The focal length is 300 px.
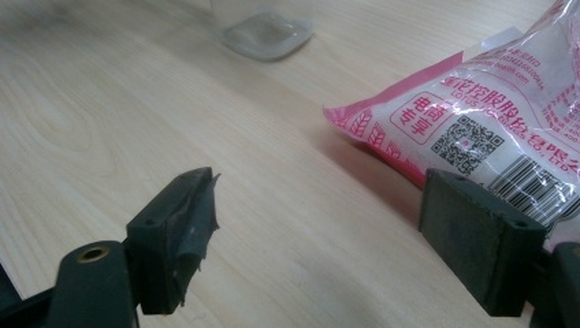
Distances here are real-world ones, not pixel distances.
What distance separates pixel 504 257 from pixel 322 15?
27.3cm

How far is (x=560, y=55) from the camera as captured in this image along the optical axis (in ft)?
0.423

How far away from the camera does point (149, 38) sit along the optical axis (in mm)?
260

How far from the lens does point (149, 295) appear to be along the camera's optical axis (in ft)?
0.217

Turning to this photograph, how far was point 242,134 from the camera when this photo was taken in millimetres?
196

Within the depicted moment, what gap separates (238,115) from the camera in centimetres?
20.6

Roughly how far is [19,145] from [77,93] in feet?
0.171

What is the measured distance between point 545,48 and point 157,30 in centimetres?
27.8

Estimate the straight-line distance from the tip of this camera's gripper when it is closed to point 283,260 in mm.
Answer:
56

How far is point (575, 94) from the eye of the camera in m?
0.127

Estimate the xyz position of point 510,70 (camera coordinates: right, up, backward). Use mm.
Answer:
(96, 41, -128)

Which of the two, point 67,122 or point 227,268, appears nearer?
point 227,268

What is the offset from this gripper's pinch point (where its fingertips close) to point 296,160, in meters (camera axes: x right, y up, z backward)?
(-0.005, 0.009, -0.071)

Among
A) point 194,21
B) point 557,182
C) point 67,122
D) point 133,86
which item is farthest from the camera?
point 194,21

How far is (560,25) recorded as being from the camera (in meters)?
0.134

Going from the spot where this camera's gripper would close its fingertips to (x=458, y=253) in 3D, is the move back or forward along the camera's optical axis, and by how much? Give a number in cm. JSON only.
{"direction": "back", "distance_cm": 3.3}

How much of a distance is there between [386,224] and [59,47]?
0.296 meters

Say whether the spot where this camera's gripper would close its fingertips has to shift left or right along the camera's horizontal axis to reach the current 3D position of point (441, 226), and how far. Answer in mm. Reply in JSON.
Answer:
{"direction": "right", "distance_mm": 36}

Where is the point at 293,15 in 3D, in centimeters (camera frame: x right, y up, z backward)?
(0.4, 14.2, -28.4)

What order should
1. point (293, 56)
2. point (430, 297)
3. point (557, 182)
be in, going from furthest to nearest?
point (293, 56), point (430, 297), point (557, 182)

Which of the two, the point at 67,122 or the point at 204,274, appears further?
the point at 67,122

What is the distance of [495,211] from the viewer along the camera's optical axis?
0.225 feet

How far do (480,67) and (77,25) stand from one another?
0.325 meters

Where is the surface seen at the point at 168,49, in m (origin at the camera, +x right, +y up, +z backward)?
(-0.102, 0.097, -0.250)

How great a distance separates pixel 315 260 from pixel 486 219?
0.092 m

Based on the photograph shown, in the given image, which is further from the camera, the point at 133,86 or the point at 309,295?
the point at 133,86

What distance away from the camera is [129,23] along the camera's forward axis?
0.273 metres
